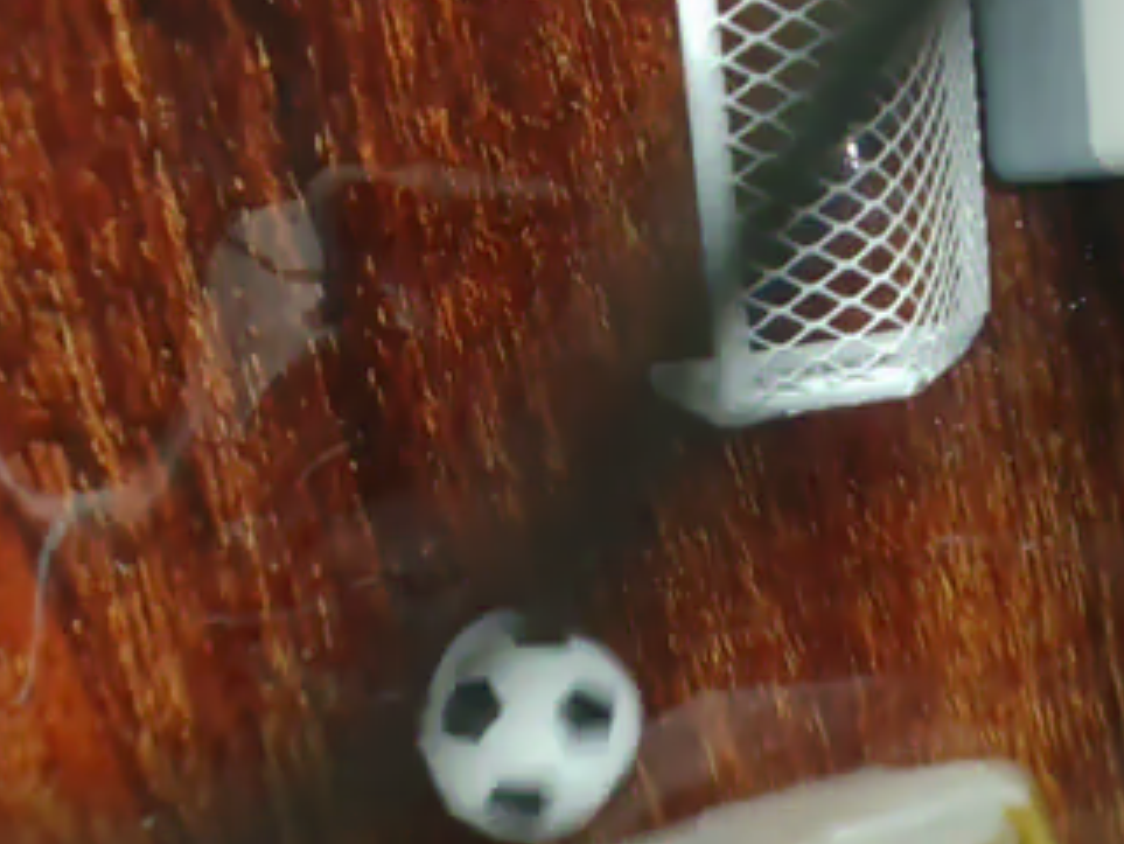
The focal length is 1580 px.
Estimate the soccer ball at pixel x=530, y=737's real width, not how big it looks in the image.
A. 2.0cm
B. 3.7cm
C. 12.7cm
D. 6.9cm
B. 3.7cm

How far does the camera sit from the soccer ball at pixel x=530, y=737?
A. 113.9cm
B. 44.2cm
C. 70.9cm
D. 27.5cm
D. 27.5cm

